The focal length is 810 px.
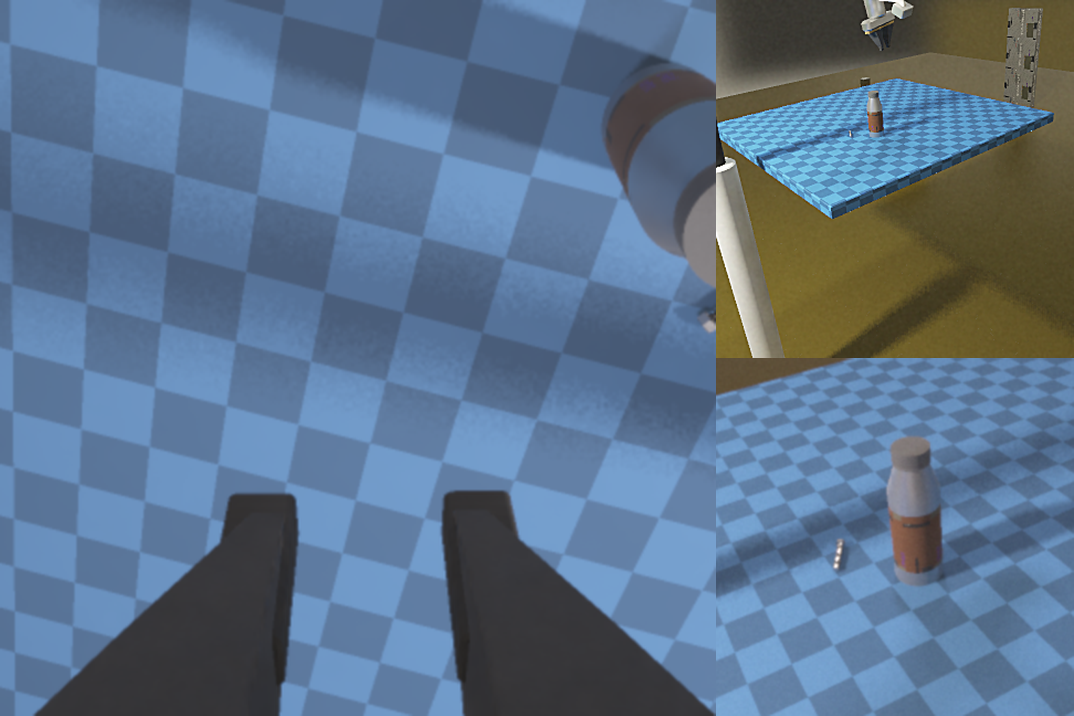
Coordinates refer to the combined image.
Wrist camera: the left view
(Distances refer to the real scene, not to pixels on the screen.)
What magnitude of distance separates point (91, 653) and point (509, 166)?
366 millimetres

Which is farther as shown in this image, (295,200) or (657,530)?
(657,530)

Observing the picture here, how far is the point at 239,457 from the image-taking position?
395 millimetres

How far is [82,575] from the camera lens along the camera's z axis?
1.472 feet

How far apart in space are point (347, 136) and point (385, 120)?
1.6 centimetres

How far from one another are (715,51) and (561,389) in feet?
0.473

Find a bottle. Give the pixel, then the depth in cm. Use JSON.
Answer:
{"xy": [709, 178], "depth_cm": 18.6}

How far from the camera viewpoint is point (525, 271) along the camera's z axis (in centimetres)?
32.8

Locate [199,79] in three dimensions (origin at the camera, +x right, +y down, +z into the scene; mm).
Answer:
(-61, -107, 314)

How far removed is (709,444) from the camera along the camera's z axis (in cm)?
35.1

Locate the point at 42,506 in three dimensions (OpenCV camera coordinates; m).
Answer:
(-0.165, 0.077, 0.430)

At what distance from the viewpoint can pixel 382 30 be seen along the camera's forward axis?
0.967 feet

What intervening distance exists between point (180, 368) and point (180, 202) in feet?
0.260

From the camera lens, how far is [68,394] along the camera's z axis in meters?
0.393

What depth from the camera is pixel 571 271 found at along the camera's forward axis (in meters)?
0.325

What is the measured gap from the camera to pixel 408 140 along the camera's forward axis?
311 mm
